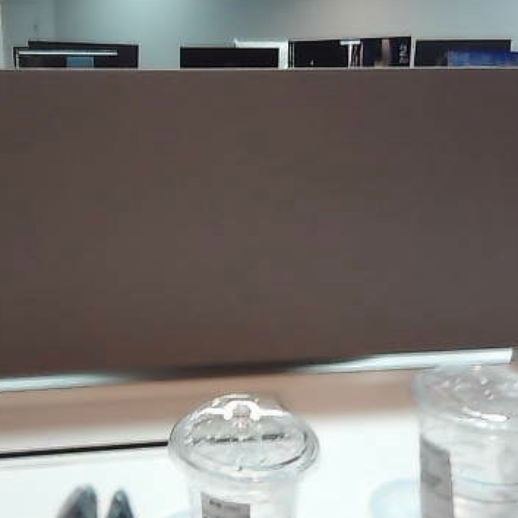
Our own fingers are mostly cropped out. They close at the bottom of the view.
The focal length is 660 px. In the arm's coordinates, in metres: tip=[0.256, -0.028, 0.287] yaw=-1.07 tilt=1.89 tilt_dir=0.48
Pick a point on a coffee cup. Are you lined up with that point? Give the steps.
Coffee cup: at (242, 496)
Where the gripper would land, going straight down: below the image
Gap right in the image ≈ 0.051 m
Gap up in the image ≈ 0.285 m
Image right, in the arm's axes = (cos(yaw), sin(yaw)) = (cos(-1.07), sin(-1.07)) = (0.480, -0.877)
Image up, in the arm's axes = (-sin(yaw), cos(yaw)) = (0.877, 0.480)
Move = gap right · image right + gap up · image up = 0.051 · (0.480, -0.877) + 0.285 · (0.877, 0.480) = (0.274, 0.092) m
Target = tip + move = (0.256, -0.028) + (0.274, 0.092) = (0.530, 0.064) m
Distance to move = √(0.274² + 0.092²) = 0.289 m
Lined up (within 0.02 m)? 0.289 ≥ 0.02, so no
